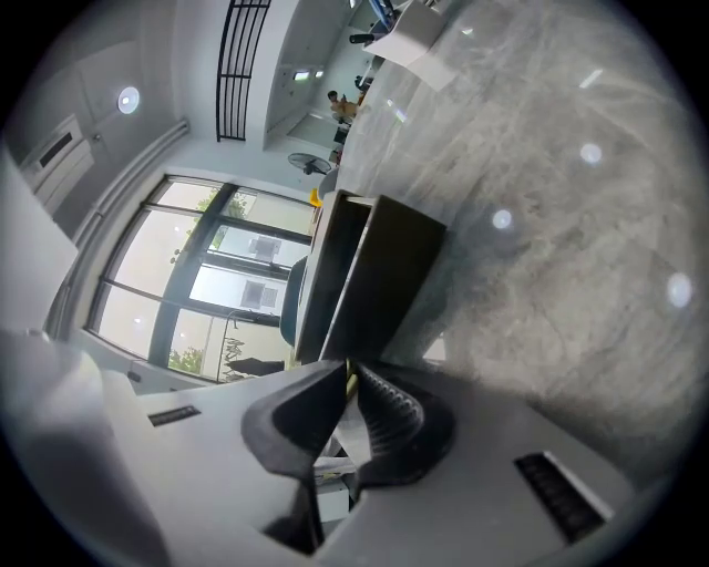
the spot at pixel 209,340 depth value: 178.7 centimeters
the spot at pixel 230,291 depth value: 214.7 centimeters
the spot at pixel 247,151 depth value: 284.9 centimeters
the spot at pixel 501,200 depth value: 8.2 centimeters
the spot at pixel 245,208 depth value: 277.4 centimeters
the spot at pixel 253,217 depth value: 275.9 centimeters
